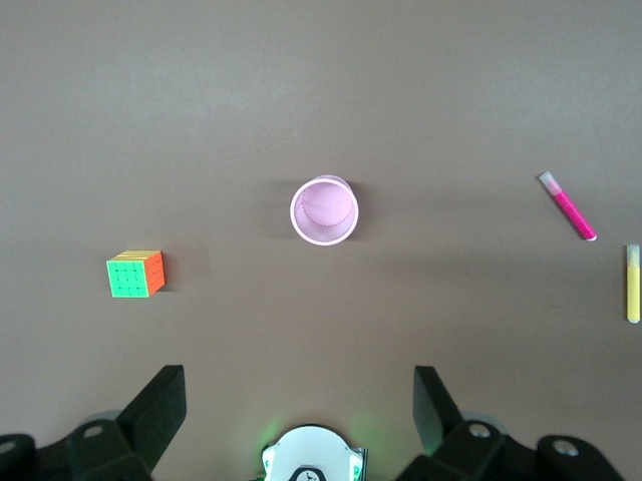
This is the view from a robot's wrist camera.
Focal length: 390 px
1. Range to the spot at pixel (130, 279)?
The spot at pixel (130, 279) lies at roughly 0.596 meters from the camera.
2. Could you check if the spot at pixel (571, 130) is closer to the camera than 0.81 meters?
Yes.
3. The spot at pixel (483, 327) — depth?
The spot at pixel (483, 327) is at a depth of 0.644 meters.
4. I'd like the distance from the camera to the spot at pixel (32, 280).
The image puts the spot at pixel (32, 280) at a depth of 0.668 meters.
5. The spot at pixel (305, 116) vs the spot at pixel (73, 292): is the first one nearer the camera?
Yes.
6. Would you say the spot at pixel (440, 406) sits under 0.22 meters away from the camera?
Yes.
